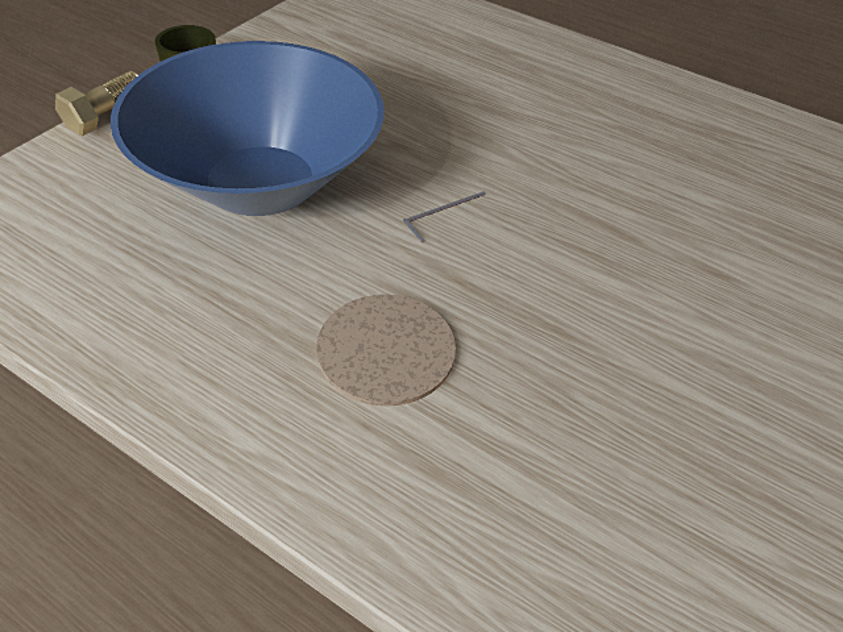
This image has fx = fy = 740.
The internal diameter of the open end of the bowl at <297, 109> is 179mm.
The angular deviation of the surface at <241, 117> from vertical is 40 deg.
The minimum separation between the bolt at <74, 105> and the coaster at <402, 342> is 275mm.
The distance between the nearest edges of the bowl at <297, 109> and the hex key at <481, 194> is 57mm.
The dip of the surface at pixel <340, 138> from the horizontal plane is 50 deg.
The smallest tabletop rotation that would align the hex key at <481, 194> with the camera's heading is 55 deg.
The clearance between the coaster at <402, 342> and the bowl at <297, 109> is 80mm.
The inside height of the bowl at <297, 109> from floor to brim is 61mm.
